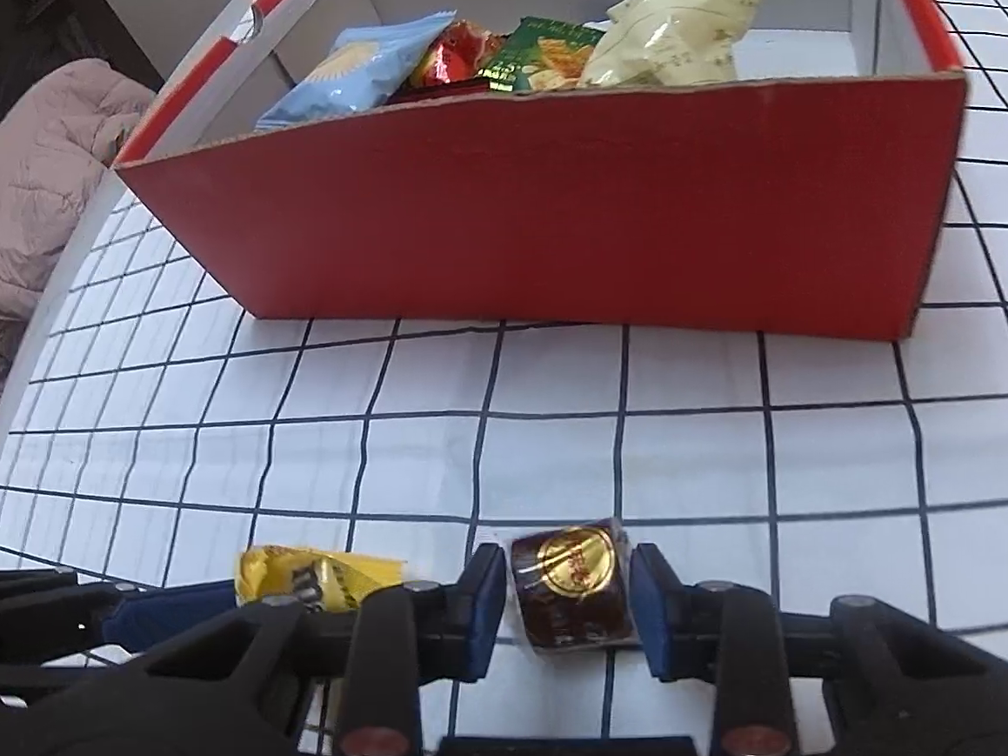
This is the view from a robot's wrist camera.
Would you advise leaving a smaller empty area for the gold seal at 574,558 than for the red-sided white cardboard box at 782,201 on a desk?
[A] no
[B] yes
=> B
If the red-sided white cardboard box at 782,201 were shoved to the left across the picture, would it head toward the middle or the edge?
[A] the edge
[B] the middle
=> B
Which side of the image is free of the red-sided white cardboard box at 782,201, right or left?
[A] left
[B] right
=> A
With a single light equally far from each, which of the gold seal or the red-sided white cardboard box at 782,201 would shade a tinier patch of the surface behind it?
[A] the gold seal
[B] the red-sided white cardboard box
=> A
